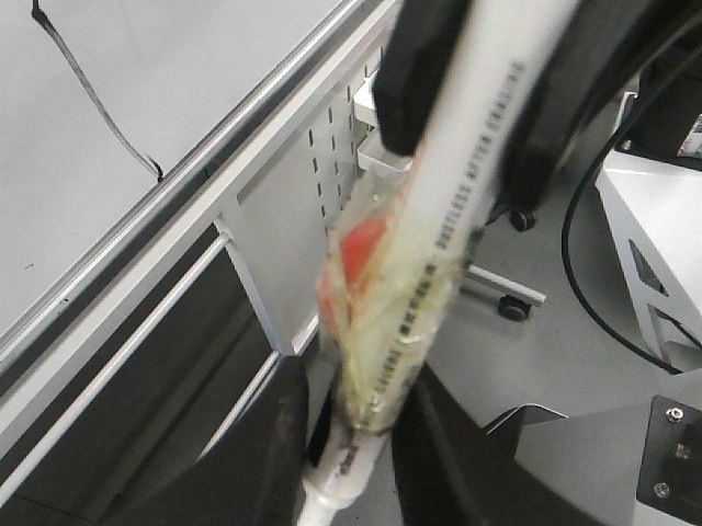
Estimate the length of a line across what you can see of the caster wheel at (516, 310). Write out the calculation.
Real span ≈ 6.8 cm
Opposite edges: (498, 303), (527, 315)
Span in the image = √((527 - 498)² + (315 - 303)²) = 31 px
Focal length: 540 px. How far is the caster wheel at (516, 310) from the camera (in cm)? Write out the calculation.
Depth = focal length × real span / span in the image = 540 × 6.8 / 31 = 118.5 cm
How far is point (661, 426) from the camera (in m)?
0.408
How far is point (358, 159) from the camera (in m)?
0.742
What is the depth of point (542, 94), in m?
0.072
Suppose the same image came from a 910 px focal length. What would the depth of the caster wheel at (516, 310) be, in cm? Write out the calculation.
Depth = focal length × real span / span in the image = 910 × 6.8 / 31 = 199.6 cm
